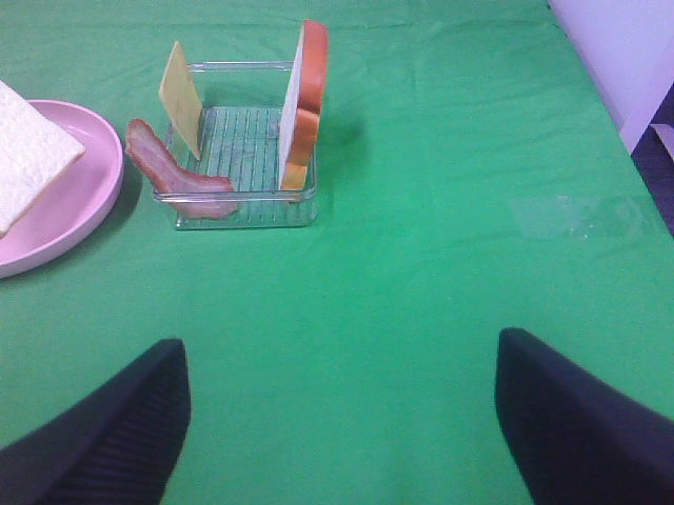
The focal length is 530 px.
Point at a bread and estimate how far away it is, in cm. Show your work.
Pixel: (300, 115)
Endpoints: (289, 188), (315, 22)
Size in pixels = √((315 - 289)² + (188 - 22)²) = 168 px
True size ≈ 13.9 cm
Depth = focal length · true size / size in pixels = 530 · 13.9 / 168 = 43.9 cm
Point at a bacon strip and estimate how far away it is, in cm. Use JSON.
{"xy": [149, 153], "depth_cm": 42.2}
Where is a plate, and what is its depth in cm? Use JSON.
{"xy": [74, 205], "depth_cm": 47.1}
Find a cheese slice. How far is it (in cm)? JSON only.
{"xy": [38, 152], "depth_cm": 45.3}
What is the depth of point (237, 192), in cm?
44.8
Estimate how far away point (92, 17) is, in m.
0.682
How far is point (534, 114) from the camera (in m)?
0.572
